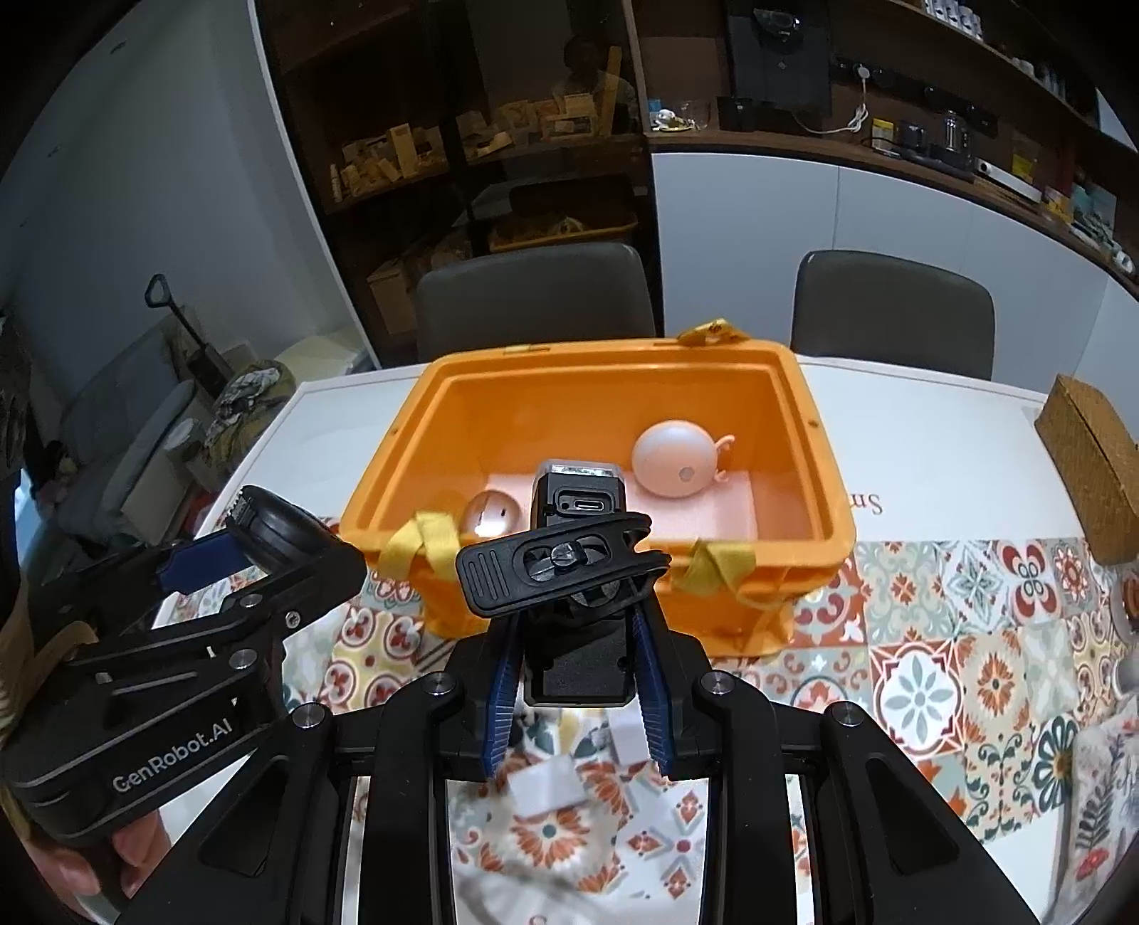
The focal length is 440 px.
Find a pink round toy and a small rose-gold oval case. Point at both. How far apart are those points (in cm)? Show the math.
Pink round toy: pixel (675, 465), depth ≈ 34.6 cm
Small rose-gold oval case: pixel (490, 513), depth ≈ 36.7 cm
Difference in the image plane ≈ 15.7 cm
Depth difference = 36.7 - 34.6 = 2.1 cm
Straight-line distance = √(difference in the image plane² + depth difference²) = √(15.7² + 2.1²) = 15.8 cm
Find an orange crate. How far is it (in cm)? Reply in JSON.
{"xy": [820, 455], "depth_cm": 22.4}
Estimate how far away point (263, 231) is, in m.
1.13
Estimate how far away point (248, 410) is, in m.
1.11
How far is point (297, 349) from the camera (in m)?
1.46
